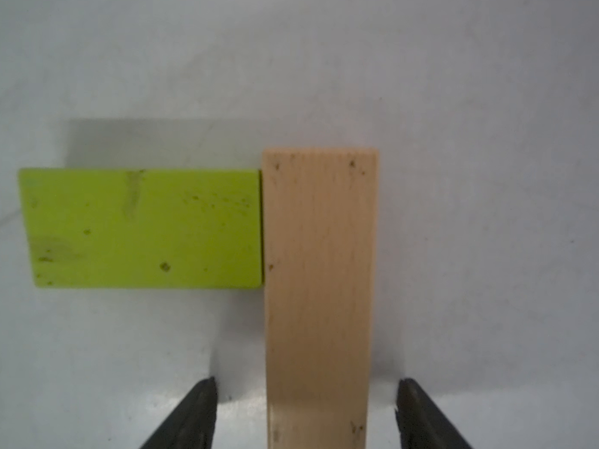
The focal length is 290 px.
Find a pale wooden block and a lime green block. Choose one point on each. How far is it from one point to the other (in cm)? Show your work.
Pale wooden block: at (319, 183), depth: about 7.1 cm
Lime green block: at (118, 227), depth: about 7.2 cm
Offset across the image: about 5.1 cm
Depth offset = 7.2 - 7.1 = 0.1 cm
Straight-line distance = sqrt(offset across the image^2 + depth offset^2) = sqrt(5.1^2 + 0.1^2) = 5.1 cm
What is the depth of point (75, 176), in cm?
7.0
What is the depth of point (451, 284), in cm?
9.2
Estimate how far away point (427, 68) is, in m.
0.079
